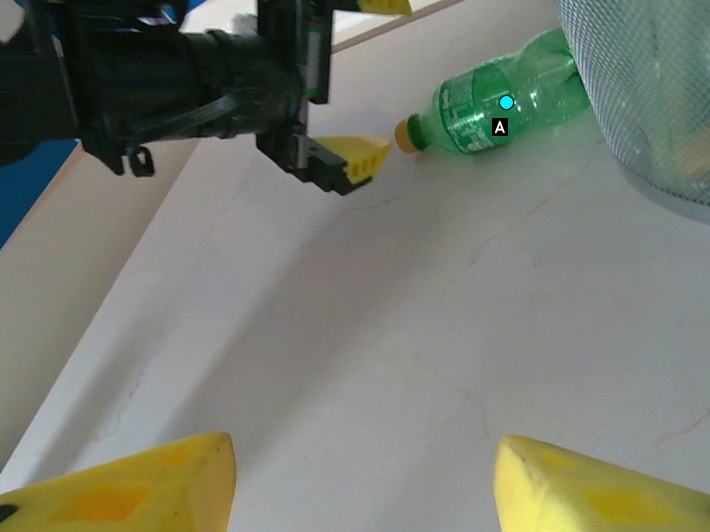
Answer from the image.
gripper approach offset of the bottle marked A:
28 cm
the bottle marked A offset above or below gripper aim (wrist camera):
up 4 cm
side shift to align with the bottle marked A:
right 10 cm
